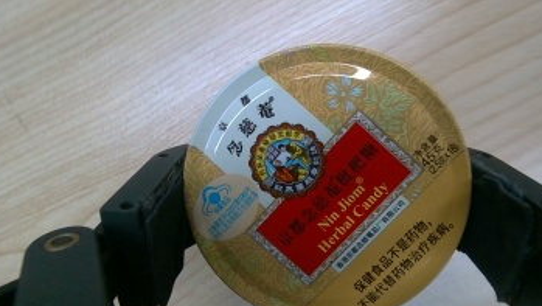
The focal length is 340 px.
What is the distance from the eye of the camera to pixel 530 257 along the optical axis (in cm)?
6.3

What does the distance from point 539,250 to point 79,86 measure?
0.14m

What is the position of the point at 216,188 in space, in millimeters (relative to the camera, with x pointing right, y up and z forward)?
(-12, -8, 75)

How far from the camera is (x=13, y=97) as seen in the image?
131mm

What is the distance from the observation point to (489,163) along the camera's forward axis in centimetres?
7.8

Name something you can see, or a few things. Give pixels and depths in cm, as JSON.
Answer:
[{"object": "round gold candy tin", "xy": [328, 184], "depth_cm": 7.2}]

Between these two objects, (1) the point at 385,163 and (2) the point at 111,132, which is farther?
(2) the point at 111,132

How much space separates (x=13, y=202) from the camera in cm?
13.6

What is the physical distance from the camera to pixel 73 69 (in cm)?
12.7

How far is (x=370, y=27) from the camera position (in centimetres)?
11.4

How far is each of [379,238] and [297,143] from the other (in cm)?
2.7

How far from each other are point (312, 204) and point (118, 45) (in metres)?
0.10

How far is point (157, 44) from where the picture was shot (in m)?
0.12

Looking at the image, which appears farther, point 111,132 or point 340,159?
point 111,132

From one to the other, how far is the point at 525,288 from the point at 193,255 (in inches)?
4.13

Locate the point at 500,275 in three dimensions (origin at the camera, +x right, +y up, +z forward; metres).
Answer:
(0.049, -0.026, 0.069)

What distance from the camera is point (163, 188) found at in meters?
0.07

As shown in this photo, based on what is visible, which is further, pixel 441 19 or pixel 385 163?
pixel 441 19
